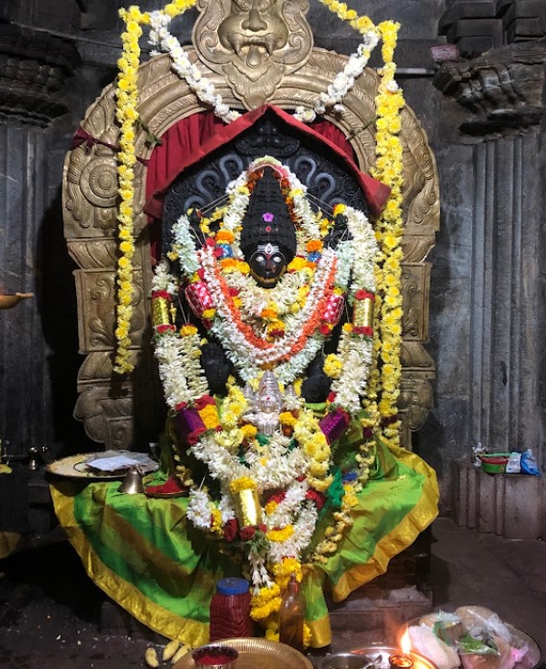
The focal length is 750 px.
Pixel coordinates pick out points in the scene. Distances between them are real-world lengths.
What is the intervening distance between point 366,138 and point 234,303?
5.78 ft

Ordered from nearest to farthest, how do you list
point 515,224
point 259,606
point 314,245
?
point 259,606, point 314,245, point 515,224

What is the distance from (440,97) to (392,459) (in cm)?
306

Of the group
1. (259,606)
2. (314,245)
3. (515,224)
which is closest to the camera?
(259,606)

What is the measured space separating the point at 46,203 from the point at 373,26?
280 centimetres

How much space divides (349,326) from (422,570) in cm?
149

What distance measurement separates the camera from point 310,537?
4.07 m

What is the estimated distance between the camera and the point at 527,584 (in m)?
4.74

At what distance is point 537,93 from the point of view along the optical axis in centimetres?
564

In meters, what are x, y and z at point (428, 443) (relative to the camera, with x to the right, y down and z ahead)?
(1.28, 0.90, 6.18)

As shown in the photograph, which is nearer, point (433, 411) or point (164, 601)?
point (164, 601)

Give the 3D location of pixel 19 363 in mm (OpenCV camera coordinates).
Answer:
(-1954, 226, 5781)

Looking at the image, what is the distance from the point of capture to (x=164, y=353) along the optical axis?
438 cm

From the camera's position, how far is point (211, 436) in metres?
4.06

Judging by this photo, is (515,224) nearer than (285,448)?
No

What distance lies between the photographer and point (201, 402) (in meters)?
4.24

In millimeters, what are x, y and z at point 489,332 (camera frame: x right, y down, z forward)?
(1725, -19, 5965)

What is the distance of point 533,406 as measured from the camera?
5781 millimetres

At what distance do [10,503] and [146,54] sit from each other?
3523 mm

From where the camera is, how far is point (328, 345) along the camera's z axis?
475 cm

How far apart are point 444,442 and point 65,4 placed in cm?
454

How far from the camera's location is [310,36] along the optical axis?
5.27m
